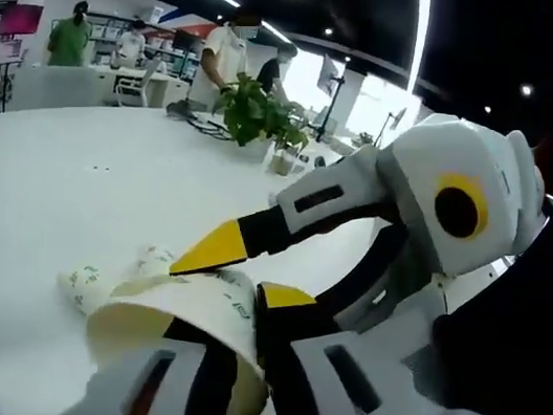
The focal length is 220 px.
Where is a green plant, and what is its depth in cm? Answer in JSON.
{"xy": [255, 114], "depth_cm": 76.7}
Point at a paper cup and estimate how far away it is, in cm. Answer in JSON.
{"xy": [213, 301], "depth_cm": 8.3}
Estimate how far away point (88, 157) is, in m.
0.488
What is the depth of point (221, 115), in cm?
147.3
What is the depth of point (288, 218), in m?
0.118
